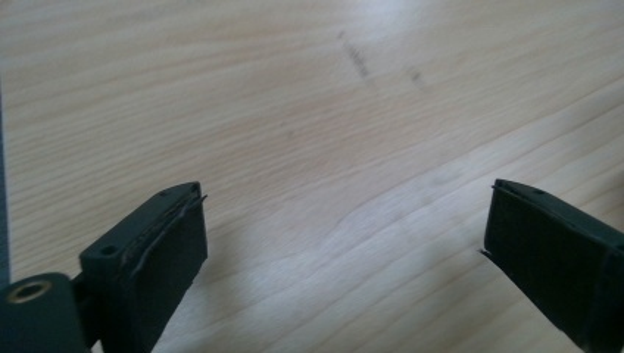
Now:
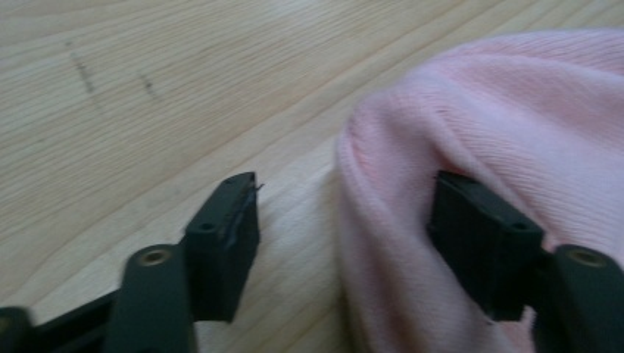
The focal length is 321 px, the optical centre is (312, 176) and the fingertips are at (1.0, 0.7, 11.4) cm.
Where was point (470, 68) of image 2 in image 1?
out of view
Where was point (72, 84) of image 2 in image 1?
[348, 68]
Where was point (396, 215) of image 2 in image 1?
out of view
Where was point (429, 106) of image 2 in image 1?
out of view
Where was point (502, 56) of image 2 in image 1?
out of view
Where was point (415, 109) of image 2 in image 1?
out of view
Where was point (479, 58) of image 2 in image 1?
out of view
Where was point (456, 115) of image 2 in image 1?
out of view
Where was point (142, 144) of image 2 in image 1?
[416, 127]
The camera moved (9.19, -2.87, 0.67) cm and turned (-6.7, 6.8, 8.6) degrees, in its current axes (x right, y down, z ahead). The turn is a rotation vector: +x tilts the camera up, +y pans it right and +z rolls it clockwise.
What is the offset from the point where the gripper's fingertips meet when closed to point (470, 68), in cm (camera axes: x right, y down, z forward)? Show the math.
In image 1: out of view, so can't triangulate
Estimated depth ~ 13.1 cm
Right of the camera = (x - centre x) * depth / focal length = (470 - 312) * 13.1 / 321 = 6.4 cm
Down from the camera = (y - centre y) * depth / focal length = (68 - 176) * 13.1 / 321 = -4.4 cm
From the fingertips = (right, down, depth) - fingertips = (6.4, -4.4, 13.1) - (1.0, 0.7, 11.4) = (5.4, -5.1, 1.7) cm
Between the fingers? no
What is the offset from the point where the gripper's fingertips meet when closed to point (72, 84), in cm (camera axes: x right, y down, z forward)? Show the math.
In image 1: (348, 68)
Lens distortion: small
Corrected for the turn = (348, 68) rotated by (6.7, -6.8, -8.6) degrees = (290, 23)
Disparity in x = 290 - 72 = 218 px
Pixels from centre = 290 - 312 = -22 px
Depth = (focal length * move right - pixels from centre * move ahead) / disparity = (321 * 9.19 - (-22) * 0.67) / 218 = (2949.99 - (-14.74)) / 218 = 2964.73 / 218 = 13.6 cm
Right of the camera ~ -10.3 cm
Down from the camera ~ -4.0 cm
From the fingertips = (right, down, depth) - fingertips = (-10.3, -4.0, 13.6) - (1.0, 0.7, 11.4) = (-11.3, -4.7, 2.2) cm
Between the fingers? no
